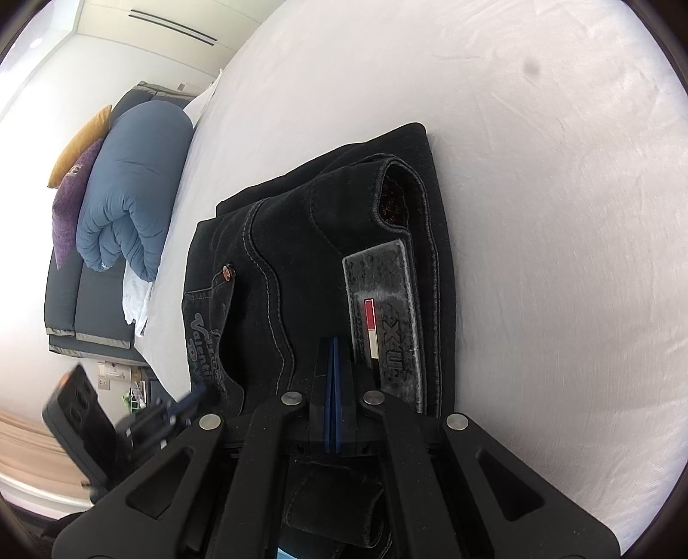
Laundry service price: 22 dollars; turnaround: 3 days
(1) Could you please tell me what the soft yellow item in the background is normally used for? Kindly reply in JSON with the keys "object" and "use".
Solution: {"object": "cushion", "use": "resting or leaning on comfortably"}
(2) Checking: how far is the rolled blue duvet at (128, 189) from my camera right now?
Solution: The range from the camera to the rolled blue duvet at (128, 189) is 64.2 cm.
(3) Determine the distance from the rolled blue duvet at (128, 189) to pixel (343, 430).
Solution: The distance separating the rolled blue duvet at (128, 189) and pixel (343, 430) is roughly 101.0 cm.
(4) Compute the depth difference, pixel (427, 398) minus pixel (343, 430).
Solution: Compared with pixel (343, 430), pixel (427, 398) is farther from the lens by 2.3 cm.
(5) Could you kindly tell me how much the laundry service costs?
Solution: The laundry service costs 22 dollars.
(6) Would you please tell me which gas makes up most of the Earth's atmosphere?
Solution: Nitrogen
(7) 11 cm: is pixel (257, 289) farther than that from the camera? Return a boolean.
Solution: true
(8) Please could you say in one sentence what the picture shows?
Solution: The picture shows a black gripper over a folded dark piece of clothing on a white surface, with a sofa and cushions in the background.
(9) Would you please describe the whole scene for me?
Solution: A folded black garment with visible stitching and a patch label lies on a white surface, with a black gripper reaching over it from the bottom of the view. In the background on the left, there is a dark sofa holding a rolled blue bundle of bedding and yellow and purple cushions. The walls are pale, and the room looks like a home interior.
